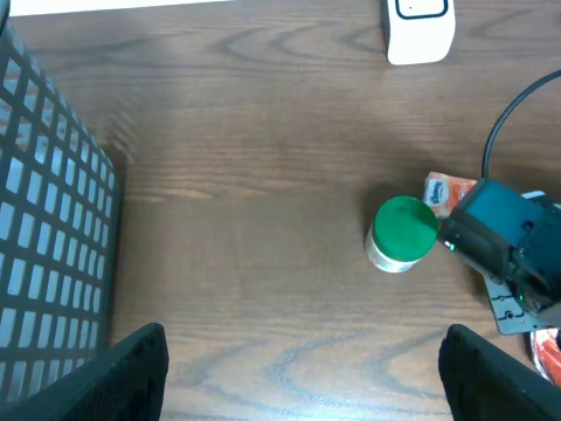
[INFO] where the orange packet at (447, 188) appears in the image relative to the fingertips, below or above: above
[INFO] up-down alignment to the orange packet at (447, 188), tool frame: down 108 millimetres
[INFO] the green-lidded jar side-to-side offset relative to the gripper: right 100 millimetres
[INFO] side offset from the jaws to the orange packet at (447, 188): right 178 millimetres
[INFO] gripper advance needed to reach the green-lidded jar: 261 millimetres
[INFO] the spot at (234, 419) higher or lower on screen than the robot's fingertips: lower
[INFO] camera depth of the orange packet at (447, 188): 463 millimetres
